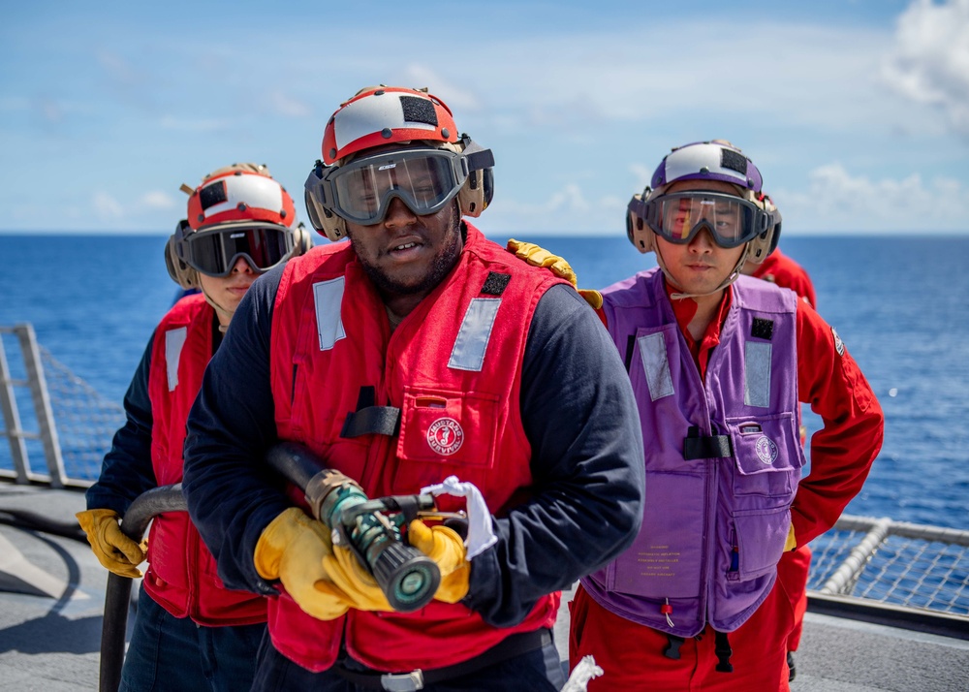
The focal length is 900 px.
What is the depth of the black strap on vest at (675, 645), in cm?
267.0
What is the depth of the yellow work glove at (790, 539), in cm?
290.8
